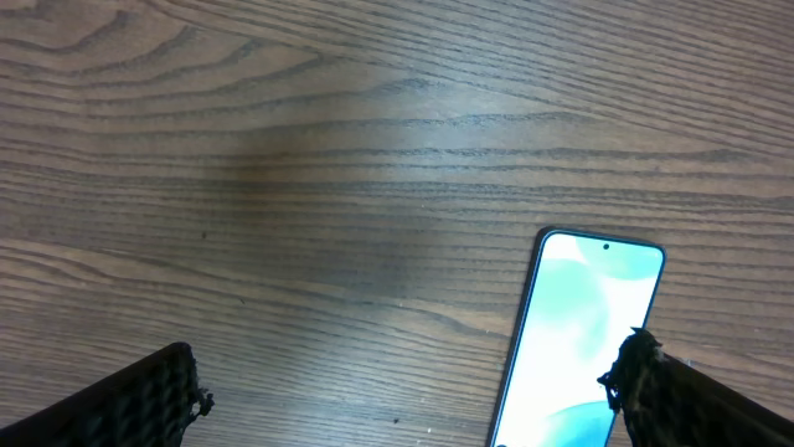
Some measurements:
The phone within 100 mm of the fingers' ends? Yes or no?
no
